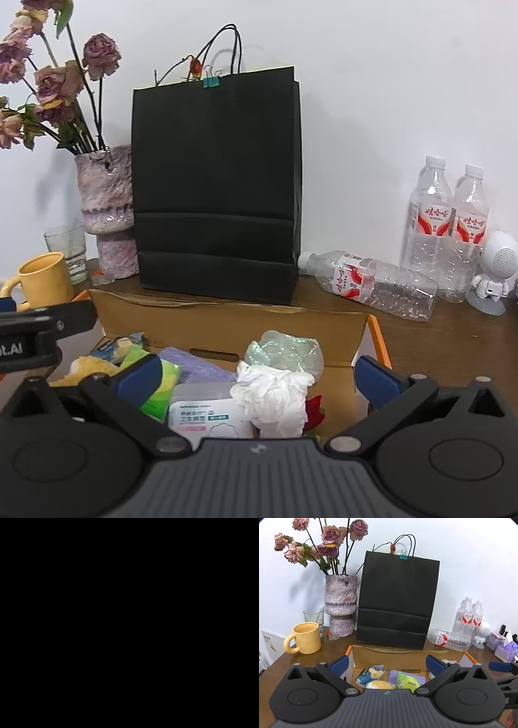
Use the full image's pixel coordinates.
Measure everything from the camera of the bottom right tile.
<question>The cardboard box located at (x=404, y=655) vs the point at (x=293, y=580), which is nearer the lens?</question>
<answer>cardboard box located at (x=404, y=655)</answer>
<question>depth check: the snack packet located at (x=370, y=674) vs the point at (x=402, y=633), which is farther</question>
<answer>point at (x=402, y=633)</answer>
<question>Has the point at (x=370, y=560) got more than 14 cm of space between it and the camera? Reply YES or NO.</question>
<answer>YES</answer>
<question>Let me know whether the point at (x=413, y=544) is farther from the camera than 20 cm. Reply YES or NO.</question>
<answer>YES</answer>
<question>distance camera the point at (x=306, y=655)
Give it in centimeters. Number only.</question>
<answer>31.8</answer>
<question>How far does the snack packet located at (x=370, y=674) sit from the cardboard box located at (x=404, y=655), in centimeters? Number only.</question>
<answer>9.9</answer>
